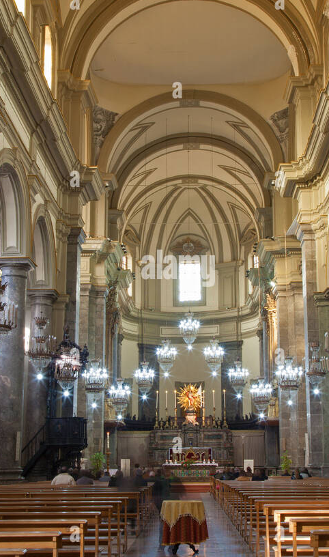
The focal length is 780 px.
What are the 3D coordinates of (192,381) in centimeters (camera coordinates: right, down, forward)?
(148, 539, 4072)

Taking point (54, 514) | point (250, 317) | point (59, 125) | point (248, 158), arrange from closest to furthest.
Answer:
point (54, 514) → point (59, 125) → point (248, 158) → point (250, 317)

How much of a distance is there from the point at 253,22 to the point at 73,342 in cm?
1161

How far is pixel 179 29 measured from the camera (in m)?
24.6

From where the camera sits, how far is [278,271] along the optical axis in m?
26.2

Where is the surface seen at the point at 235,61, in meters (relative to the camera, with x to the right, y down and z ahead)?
(2.41, -7.30, 26.64)

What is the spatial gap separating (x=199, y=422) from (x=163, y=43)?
19.4 metres

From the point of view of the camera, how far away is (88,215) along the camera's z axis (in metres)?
27.4

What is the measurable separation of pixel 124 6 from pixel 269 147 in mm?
8213

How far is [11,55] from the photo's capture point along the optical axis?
14460 millimetres

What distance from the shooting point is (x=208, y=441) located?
115 ft

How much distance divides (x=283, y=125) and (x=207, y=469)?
13022mm

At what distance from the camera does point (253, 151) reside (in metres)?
30.4

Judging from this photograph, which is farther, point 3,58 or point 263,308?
point 263,308

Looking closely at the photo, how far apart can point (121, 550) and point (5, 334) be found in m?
6.22

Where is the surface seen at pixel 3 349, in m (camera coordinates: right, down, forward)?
(-3.20, 1.40, 15.57)

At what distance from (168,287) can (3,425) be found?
2874 centimetres

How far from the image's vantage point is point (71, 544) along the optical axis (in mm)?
7356

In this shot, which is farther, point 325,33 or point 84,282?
point 84,282

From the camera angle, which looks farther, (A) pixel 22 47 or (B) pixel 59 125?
(B) pixel 59 125

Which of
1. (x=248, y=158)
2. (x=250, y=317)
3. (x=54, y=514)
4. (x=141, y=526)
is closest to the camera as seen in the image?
(x=54, y=514)

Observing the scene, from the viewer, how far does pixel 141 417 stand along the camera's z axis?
127ft

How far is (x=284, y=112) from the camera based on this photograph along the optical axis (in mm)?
27163
